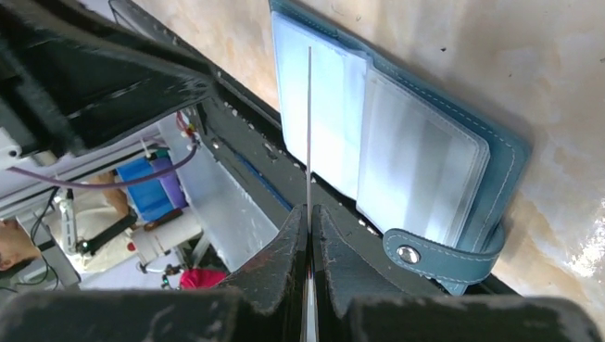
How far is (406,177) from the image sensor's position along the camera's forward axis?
0.586ft

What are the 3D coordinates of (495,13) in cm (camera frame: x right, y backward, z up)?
(5.9, -11.7, 4.8)

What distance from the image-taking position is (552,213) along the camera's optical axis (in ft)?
0.43

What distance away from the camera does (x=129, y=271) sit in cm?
336.0

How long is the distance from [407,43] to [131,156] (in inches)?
32.92

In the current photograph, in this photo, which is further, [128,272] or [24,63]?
[128,272]

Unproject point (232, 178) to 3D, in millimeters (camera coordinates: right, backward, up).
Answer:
(-85, -496, -9)

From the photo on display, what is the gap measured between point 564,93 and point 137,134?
86.6 cm

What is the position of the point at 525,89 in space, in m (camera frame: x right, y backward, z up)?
(0.070, -0.120, 0.025)

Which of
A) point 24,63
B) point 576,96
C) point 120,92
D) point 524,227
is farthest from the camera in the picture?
point 120,92

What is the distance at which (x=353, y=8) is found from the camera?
0.17 meters

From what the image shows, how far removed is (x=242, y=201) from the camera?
504 mm

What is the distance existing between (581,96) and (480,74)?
0.03 meters

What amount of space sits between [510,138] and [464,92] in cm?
2.4

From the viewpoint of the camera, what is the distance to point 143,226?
3.376 ft

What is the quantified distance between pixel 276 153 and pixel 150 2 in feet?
0.93

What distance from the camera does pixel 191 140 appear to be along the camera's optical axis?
0.59 metres

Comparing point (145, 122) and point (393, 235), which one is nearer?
point (393, 235)

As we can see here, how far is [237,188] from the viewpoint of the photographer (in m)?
0.49

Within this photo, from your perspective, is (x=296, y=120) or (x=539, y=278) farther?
(x=296, y=120)

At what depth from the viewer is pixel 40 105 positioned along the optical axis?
20.6cm

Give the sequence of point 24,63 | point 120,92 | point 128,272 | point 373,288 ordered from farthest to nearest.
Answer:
point 128,272
point 120,92
point 24,63
point 373,288

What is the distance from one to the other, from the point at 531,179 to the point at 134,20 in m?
0.63
